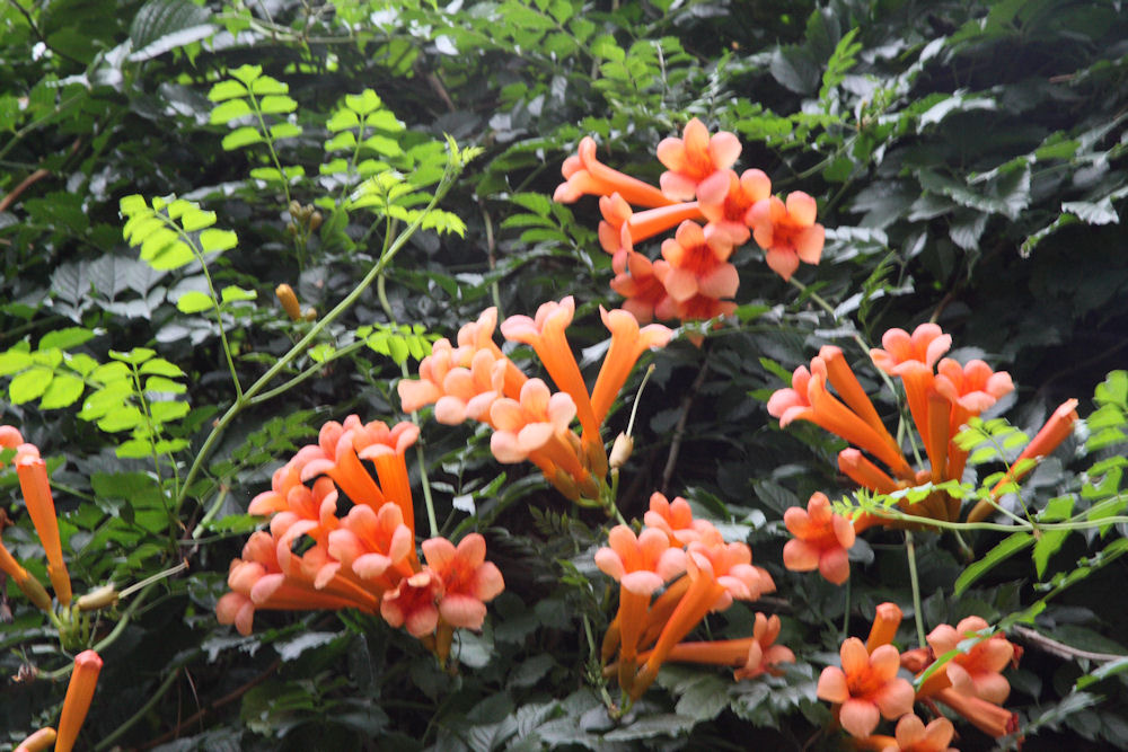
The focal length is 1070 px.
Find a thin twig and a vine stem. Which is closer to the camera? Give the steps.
Thin twig: at (683, 423), depth ≈ 62.3 cm
Vine stem: at (314, 330), depth ≈ 55.4 cm
Compare the depths: 55.4 < 62.3
Answer: vine stem
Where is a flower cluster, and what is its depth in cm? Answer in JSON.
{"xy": [871, 436], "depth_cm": 52.9}
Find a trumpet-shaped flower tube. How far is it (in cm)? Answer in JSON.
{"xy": [43, 516], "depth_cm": 50.0}
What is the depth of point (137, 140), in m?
0.701
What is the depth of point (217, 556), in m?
0.592
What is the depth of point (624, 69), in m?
0.645
